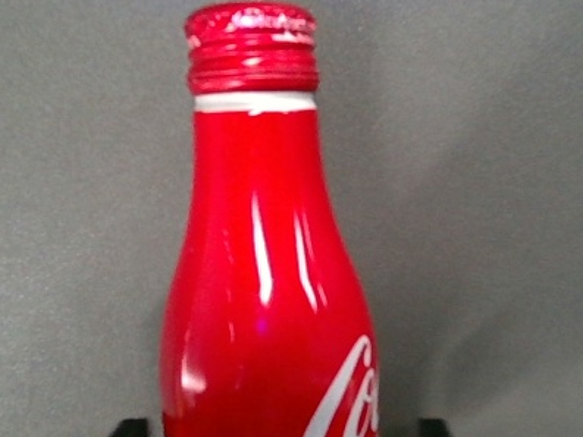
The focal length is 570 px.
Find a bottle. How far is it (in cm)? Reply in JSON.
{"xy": [265, 333], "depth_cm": 10.9}
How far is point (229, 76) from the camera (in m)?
0.109
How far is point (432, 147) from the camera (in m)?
0.156
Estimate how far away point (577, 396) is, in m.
0.171
